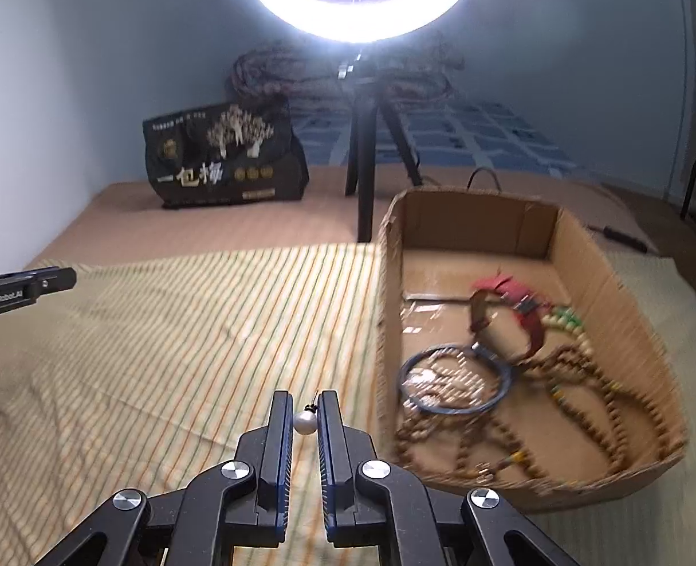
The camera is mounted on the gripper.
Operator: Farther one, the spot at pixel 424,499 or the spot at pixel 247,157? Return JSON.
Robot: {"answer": "spot at pixel 247,157"}
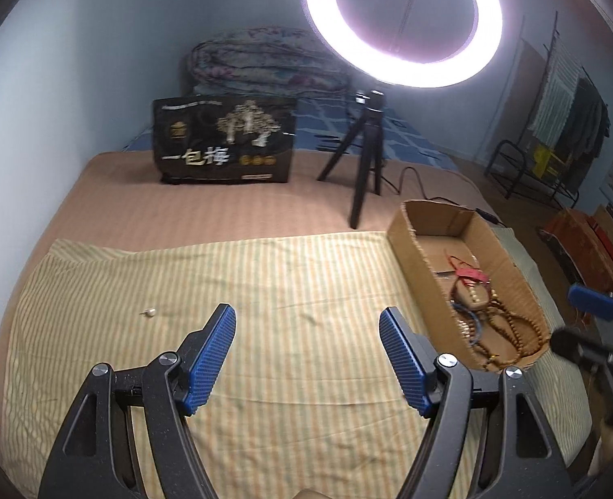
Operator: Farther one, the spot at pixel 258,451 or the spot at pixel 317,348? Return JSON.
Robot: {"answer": "spot at pixel 317,348"}
